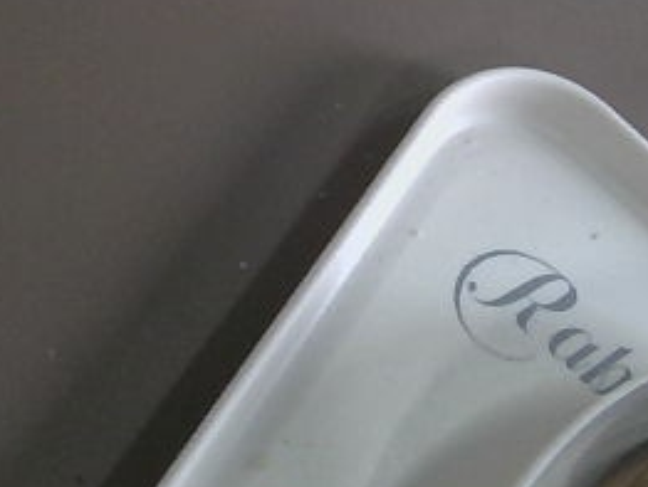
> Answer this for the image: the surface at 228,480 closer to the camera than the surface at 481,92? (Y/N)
Y
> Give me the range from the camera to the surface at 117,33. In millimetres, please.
Around 233 millimeters.
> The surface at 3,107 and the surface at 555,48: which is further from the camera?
The surface at 555,48, by depth.
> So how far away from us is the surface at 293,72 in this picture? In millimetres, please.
It's about 247 millimeters away.
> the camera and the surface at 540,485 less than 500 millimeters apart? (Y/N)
Y
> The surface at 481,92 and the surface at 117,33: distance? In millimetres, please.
Around 79 millimeters, point to point.
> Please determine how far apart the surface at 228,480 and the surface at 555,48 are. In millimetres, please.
My estimate is 134 millimeters.
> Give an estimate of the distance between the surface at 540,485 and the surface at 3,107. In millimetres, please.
It comes to 131 millimeters.
